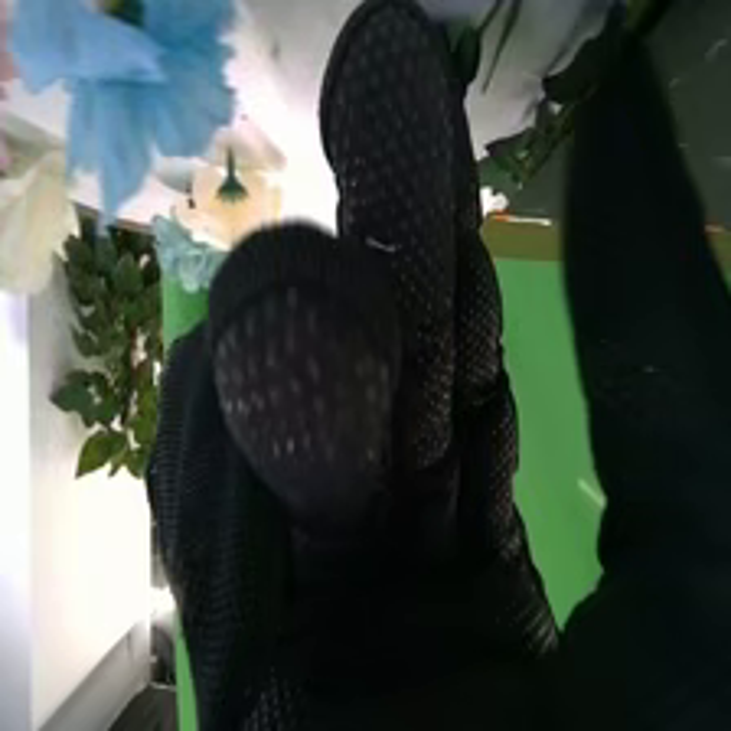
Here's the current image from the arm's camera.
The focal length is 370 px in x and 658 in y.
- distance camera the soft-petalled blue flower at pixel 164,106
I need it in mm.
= 77
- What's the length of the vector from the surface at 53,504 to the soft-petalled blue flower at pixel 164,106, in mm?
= 3136
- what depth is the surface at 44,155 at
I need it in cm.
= 17
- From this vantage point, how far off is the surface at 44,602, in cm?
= 236
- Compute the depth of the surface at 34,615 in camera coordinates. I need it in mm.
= 2300
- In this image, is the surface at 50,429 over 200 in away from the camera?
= nope
